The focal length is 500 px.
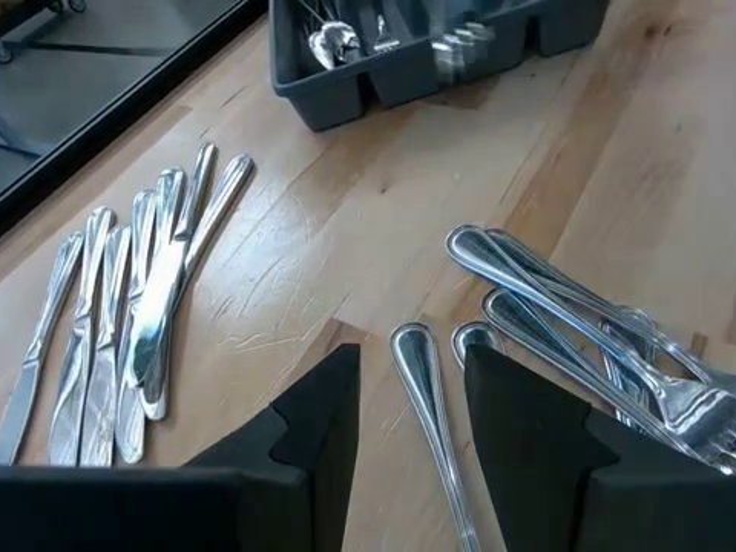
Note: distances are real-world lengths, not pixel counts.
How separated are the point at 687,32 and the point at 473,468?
32.0 cm

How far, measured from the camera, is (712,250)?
221 millimetres

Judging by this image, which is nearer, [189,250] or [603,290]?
[603,290]

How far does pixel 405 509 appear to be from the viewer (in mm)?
187

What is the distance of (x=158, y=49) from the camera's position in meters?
2.864

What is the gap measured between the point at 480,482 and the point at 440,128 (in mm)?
229

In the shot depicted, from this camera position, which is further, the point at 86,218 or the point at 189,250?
the point at 86,218

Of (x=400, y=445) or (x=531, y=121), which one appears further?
(x=531, y=121)

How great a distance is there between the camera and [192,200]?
0.350 meters

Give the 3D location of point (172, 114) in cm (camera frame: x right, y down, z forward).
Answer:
(-17.7, -14.6, 44.8)

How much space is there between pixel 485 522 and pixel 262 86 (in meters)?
0.390

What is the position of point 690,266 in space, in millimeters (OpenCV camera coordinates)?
(144, -4, 220)

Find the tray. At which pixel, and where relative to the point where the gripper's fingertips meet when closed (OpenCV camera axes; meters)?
[336,37], offset (-0.036, -0.214, 0.295)

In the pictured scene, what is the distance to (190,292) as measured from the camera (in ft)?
0.970

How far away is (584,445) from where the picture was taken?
0.063 m

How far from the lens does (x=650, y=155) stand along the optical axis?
0.267 m

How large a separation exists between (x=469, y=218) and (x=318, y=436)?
0.733 feet

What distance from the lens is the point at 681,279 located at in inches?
8.53
